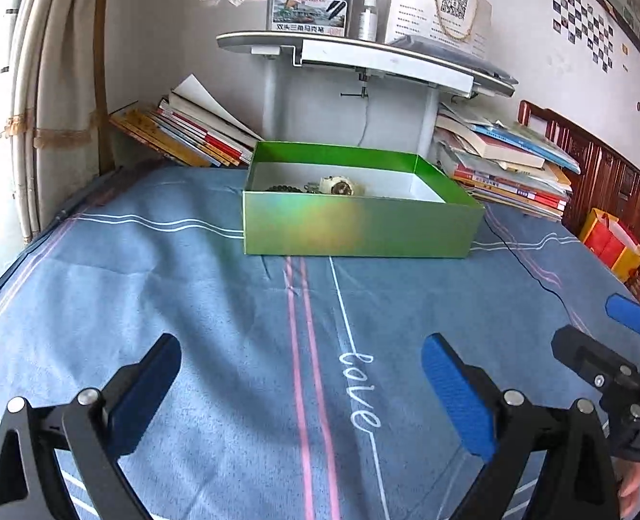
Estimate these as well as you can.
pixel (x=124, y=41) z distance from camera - 35.7 cm
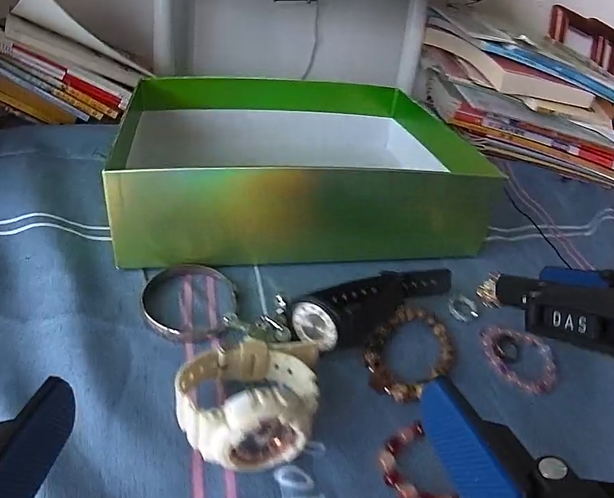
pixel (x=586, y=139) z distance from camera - 47.2 cm
